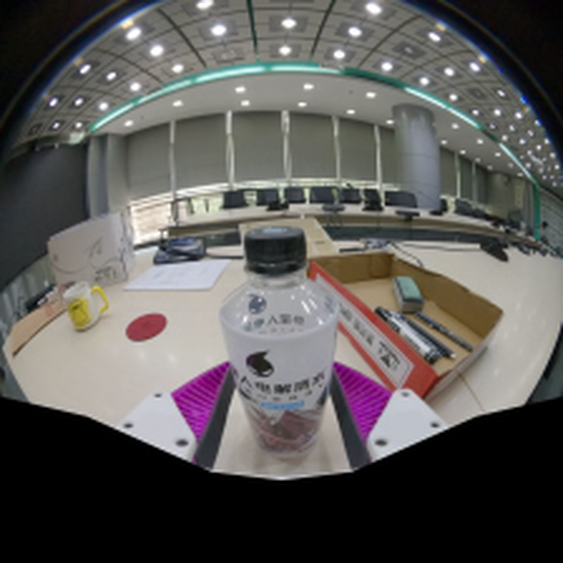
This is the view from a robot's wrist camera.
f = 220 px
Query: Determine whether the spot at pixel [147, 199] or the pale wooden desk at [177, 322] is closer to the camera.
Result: It's the pale wooden desk at [177, 322].
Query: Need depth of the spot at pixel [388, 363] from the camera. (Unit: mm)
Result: The depth is 223 mm.
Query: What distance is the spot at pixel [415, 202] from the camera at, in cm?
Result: It's 289.0 cm away.
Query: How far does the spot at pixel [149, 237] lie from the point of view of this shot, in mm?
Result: Its depth is about 4719 mm.
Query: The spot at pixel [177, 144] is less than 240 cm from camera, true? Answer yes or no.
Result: No.
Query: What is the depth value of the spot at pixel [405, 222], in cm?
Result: 179.9 cm or so.
